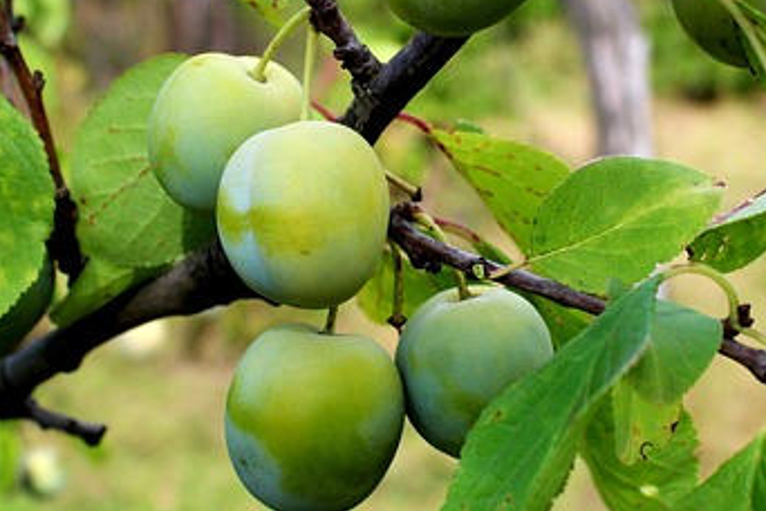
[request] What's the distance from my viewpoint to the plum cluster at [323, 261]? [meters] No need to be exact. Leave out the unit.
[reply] 0.35
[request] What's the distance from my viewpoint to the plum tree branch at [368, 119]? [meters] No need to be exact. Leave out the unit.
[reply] 0.37
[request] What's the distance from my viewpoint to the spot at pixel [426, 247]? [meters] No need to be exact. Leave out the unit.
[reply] 0.38
